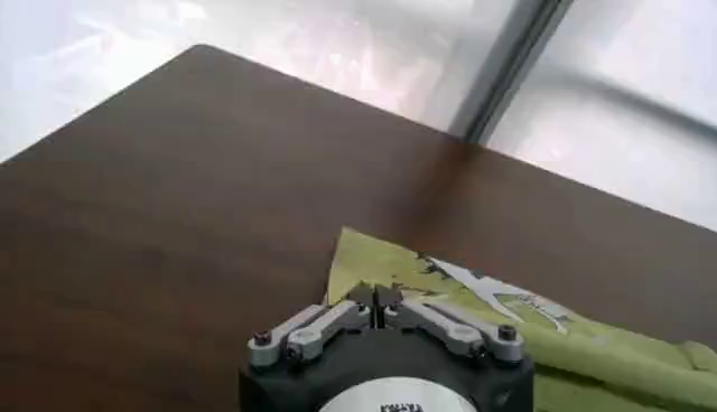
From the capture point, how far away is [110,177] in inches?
12.63

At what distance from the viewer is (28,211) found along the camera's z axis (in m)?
0.271

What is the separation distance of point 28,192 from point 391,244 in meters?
0.303

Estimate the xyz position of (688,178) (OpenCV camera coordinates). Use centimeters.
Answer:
(79.7, -6.7, 88.0)

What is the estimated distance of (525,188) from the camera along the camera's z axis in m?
0.570

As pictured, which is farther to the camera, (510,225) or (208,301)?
(510,225)

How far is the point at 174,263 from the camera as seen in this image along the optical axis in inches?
10.86

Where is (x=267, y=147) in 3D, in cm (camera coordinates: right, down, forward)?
(-10.4, -6.9, 43.2)

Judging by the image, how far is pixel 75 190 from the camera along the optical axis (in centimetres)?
29.9

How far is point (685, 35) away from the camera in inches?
27.62

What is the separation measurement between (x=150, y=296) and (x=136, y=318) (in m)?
0.018

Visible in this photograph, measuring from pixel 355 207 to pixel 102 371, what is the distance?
0.836ft

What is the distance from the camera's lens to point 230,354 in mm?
238

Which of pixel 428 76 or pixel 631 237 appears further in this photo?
pixel 428 76

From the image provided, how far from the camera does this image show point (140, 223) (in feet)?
0.963

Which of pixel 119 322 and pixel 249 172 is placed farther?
pixel 249 172

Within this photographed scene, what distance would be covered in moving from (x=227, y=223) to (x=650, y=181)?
3.325ft
